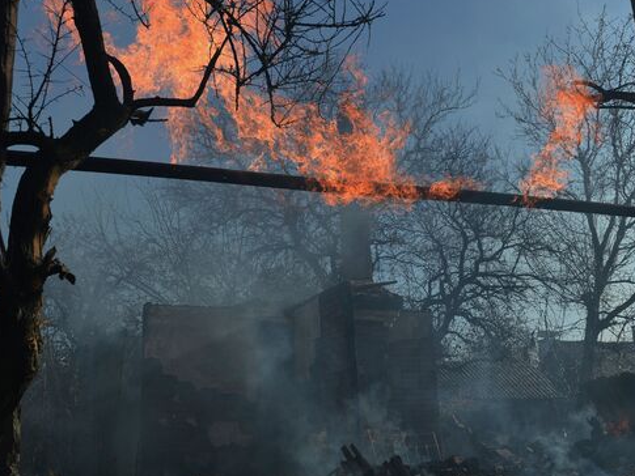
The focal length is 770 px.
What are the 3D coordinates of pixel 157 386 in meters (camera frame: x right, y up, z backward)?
(-3.51, -3.29, -17.32)

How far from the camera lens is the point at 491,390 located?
38145 mm

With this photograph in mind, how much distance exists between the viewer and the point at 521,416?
32.8 metres

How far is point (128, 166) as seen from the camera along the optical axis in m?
7.08

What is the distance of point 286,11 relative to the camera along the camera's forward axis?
5288 mm

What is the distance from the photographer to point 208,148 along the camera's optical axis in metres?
25.8

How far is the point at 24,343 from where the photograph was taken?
3.32 metres

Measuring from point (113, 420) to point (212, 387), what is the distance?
5483mm

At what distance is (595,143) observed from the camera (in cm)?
2397

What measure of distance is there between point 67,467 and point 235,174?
53.6ft

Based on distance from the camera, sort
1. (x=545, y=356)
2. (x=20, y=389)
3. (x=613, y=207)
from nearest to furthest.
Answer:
1. (x=20, y=389)
2. (x=613, y=207)
3. (x=545, y=356)

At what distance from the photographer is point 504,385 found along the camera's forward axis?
38.5 meters

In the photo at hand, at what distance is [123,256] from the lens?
108ft

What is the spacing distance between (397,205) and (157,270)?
1144cm

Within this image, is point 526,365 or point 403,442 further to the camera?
point 526,365

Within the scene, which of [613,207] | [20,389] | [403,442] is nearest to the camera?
[20,389]

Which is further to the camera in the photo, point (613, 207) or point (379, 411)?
point (379, 411)

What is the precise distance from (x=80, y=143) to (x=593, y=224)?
74.3 feet

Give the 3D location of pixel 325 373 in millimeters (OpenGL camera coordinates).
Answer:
(183, -3057, -17328)

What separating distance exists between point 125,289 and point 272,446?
54.3 feet

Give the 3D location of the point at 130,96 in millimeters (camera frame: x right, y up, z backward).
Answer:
(-1051, 801, -4480)

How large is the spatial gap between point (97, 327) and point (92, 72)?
30.4m

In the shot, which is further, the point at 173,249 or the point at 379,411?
the point at 173,249
